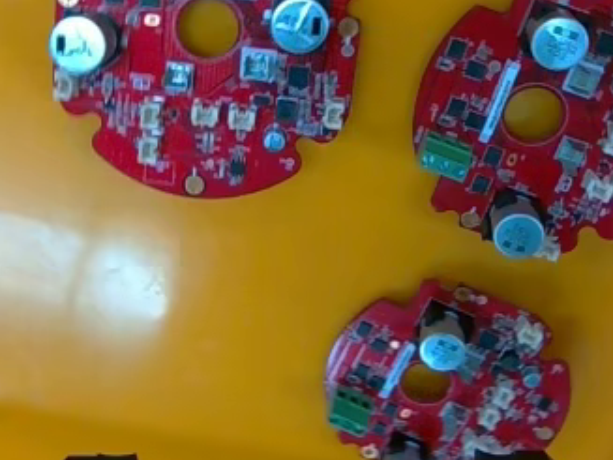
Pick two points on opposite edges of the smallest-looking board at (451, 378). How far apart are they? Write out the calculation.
Real size ~ 8.7 cm
Edges: (331, 428), (550, 338)
Apparent size = sqrt((550 - 331)**2 + (428 - 338)**2) = 237 px
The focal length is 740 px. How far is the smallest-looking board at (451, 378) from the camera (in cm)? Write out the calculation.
Distance = focal length * real size / apparent size = 740 * 8.7 / 237 = 27.2 cm
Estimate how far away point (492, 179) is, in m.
0.243
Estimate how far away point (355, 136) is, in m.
0.244
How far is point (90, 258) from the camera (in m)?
0.265
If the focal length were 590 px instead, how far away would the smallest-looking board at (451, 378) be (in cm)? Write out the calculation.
Distance = focal length * real size / apparent size = 590 * 8.7 / 237 = 21.7 cm
